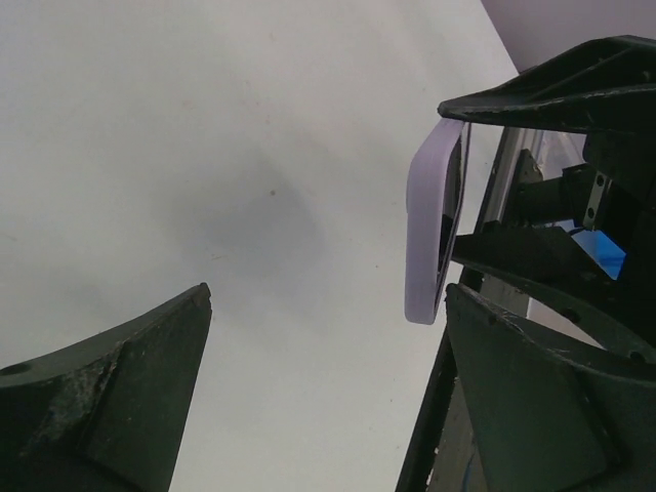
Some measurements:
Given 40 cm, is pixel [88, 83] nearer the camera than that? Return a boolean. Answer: True
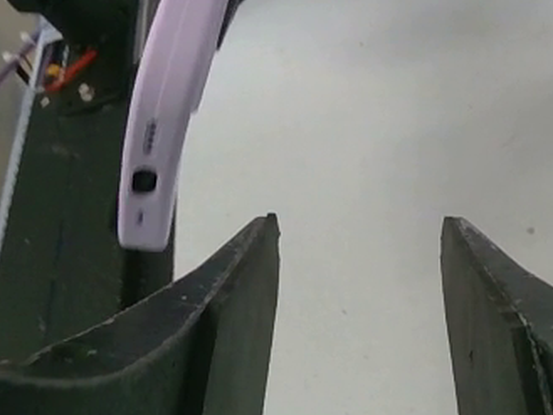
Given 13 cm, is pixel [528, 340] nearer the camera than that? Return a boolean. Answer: True
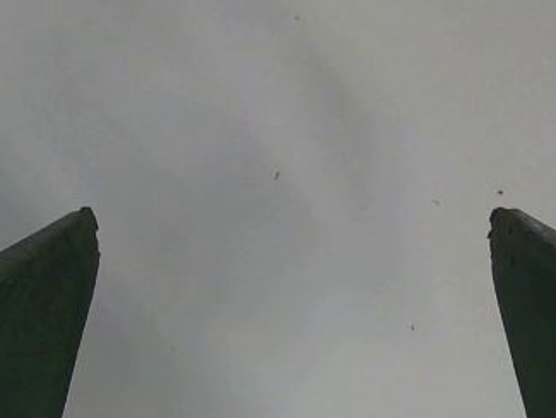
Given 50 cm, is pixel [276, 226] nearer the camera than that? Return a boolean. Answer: True
